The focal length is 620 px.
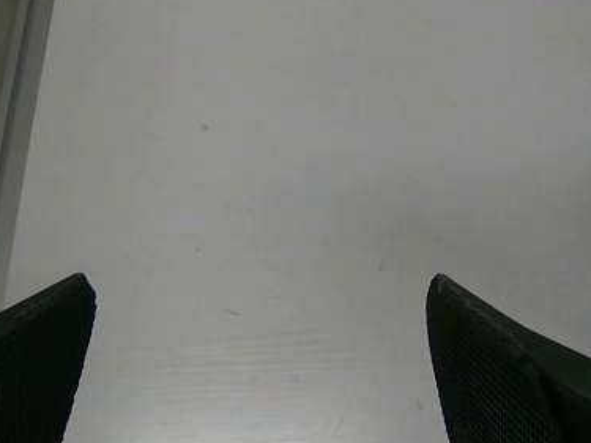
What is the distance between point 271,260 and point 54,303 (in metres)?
0.35

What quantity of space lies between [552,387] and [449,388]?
4.7cm

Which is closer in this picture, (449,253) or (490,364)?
(490,364)

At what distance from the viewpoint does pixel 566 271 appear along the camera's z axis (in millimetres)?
454

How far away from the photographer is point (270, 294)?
1.501 ft

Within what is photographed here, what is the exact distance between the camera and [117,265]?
473 millimetres

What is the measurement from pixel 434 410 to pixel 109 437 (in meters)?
0.22

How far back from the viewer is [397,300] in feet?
1.48

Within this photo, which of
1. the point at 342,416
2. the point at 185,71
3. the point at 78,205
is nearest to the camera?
the point at 342,416

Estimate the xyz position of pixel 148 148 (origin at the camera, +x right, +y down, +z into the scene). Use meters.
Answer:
(-0.124, -0.061, 0.521)

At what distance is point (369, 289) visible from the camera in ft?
1.49

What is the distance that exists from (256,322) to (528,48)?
1.128 feet

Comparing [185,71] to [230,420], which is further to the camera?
[185,71]

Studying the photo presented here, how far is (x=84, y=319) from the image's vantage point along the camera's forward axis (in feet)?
0.46

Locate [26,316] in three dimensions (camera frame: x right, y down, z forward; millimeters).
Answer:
(-49, 17, 111)

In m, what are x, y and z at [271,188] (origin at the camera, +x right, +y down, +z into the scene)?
(-0.019, -0.027, 0.499)

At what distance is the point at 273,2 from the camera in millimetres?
594

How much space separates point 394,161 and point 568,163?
13.7 cm

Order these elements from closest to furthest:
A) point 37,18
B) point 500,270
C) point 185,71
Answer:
point 500,270, point 185,71, point 37,18

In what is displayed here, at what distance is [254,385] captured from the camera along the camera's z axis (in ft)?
1.40

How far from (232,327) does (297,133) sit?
0.572ft

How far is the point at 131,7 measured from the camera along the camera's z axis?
602mm

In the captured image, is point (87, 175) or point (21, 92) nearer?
point (87, 175)
